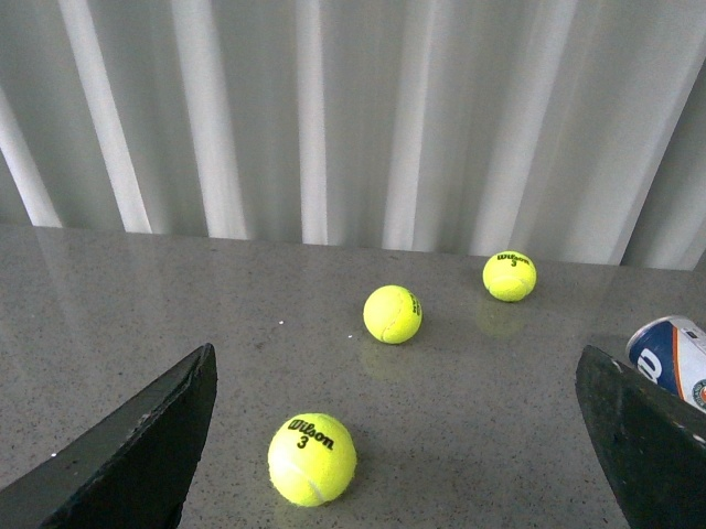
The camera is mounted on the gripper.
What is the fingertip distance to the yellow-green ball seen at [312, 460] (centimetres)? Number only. 24.5
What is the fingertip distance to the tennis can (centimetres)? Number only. 42.3
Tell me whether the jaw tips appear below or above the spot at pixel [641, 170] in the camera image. below
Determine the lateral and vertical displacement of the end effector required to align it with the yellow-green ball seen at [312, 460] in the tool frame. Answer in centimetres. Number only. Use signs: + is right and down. [-3.7, 20.6]
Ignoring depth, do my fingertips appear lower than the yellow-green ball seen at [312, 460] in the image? no
